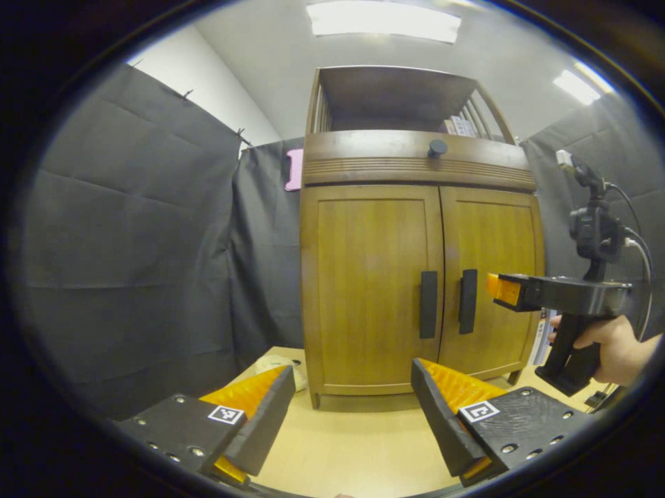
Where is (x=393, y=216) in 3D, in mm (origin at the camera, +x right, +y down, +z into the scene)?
(140, -88, 497)

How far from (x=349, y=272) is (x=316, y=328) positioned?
171 millimetres

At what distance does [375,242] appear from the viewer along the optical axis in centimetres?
49.7

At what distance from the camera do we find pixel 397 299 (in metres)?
0.479

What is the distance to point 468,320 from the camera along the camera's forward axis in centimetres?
40.4

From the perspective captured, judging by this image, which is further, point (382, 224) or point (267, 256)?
point (267, 256)

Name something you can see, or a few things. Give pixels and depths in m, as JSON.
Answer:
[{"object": "shoe cabinet", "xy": [418, 277], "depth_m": 0.476}]

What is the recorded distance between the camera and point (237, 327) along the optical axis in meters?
1.421

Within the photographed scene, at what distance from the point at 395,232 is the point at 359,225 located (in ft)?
0.275

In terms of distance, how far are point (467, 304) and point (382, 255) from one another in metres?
0.236

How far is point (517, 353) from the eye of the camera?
0.398m

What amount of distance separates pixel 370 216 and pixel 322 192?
0.439 ft

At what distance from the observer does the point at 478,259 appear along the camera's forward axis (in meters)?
0.450

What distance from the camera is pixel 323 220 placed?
1.686 feet

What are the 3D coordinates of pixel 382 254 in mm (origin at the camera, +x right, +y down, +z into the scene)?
(112, 15, 493)

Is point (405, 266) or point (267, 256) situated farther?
point (267, 256)

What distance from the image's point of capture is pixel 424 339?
1.511 feet
